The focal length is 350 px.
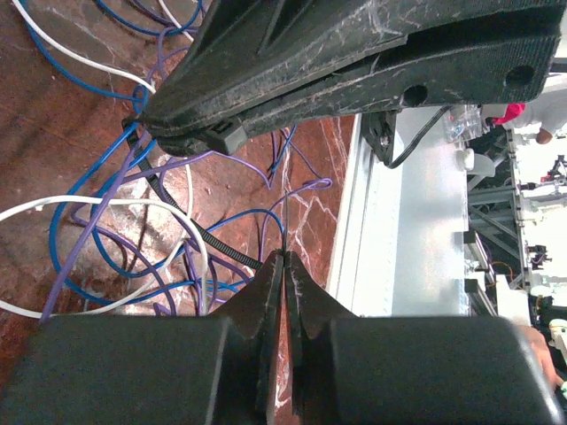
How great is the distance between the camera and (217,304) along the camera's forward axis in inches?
7.39

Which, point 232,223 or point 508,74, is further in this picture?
point 232,223

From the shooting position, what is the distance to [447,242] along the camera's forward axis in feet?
2.11

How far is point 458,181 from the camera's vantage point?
31.31 inches

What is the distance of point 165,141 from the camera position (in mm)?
93

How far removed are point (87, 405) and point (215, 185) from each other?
177mm

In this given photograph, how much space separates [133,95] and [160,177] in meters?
0.04

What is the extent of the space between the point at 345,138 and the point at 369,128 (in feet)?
0.14

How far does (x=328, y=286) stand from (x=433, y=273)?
0.33 m

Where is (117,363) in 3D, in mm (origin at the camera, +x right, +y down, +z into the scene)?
(-14, 12, 28)

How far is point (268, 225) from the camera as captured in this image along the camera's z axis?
0.23 m

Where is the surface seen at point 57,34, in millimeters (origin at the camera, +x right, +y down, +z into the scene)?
(-92, -73, 139)

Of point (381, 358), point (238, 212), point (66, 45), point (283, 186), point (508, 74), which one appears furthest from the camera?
point (283, 186)

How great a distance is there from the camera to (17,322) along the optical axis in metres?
0.12

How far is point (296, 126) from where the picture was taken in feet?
0.89

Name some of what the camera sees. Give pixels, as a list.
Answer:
- black zip tie (227,249)

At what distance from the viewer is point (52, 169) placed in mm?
132
